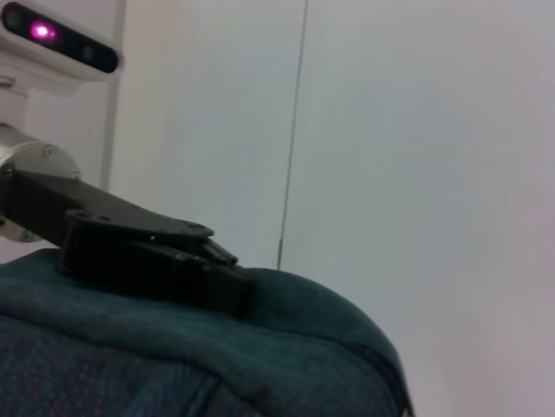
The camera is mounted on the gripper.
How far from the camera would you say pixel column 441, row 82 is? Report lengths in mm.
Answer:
482 mm from the camera.
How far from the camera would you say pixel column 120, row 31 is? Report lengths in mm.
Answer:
1165 mm from the camera.
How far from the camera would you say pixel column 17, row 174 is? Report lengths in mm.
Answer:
275 mm from the camera.
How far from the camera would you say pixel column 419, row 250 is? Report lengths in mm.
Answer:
498 mm from the camera.
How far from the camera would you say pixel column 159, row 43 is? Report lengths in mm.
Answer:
972 mm from the camera.
